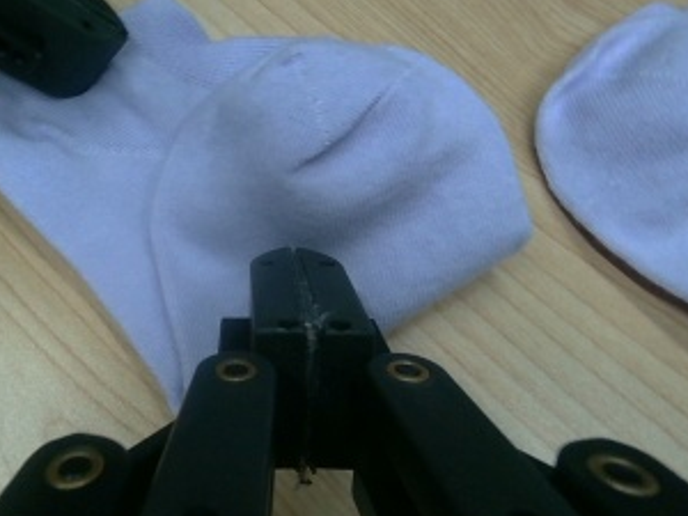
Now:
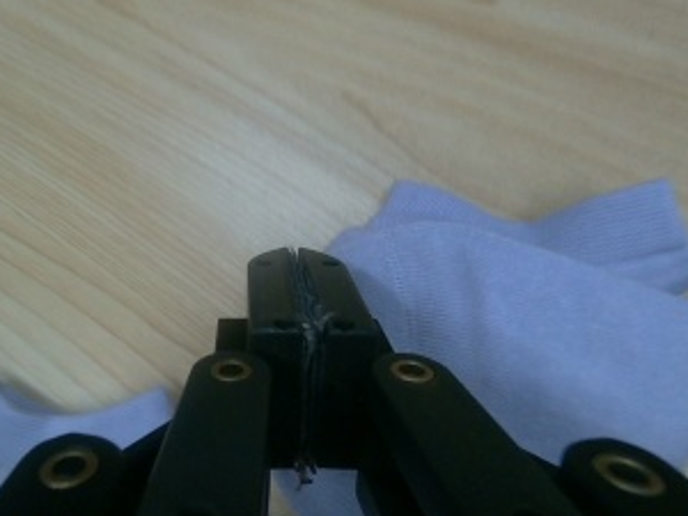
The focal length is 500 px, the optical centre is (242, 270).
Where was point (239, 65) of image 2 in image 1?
out of view
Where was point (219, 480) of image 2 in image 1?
on the gripper
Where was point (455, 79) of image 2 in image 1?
out of view
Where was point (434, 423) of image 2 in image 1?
on the gripper
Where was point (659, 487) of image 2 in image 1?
on the gripper
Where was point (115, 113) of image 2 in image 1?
out of view
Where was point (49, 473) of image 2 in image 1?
on the gripper
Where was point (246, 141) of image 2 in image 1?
out of view
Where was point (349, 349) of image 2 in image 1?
on the gripper
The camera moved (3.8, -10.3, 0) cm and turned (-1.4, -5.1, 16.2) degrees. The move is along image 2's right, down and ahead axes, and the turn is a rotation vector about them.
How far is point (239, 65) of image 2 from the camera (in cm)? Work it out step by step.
In image 1: out of view, so can't triangulate
Estimated depth ≈ 17.8 cm
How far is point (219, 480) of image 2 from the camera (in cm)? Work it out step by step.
In image 1: it moves with the camera, so can't triangulate
Estimated depth ≈ 5.3 cm
